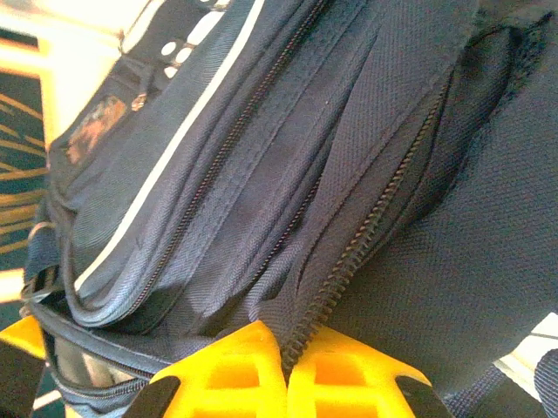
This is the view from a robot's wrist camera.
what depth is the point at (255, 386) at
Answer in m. around 0.066 m
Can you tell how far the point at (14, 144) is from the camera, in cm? around 52.1 cm
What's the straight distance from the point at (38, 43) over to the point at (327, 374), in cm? around 69.4 cm
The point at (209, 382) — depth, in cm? around 6.5 cm
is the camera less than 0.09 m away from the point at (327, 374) yep
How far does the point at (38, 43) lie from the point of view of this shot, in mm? around 550 mm
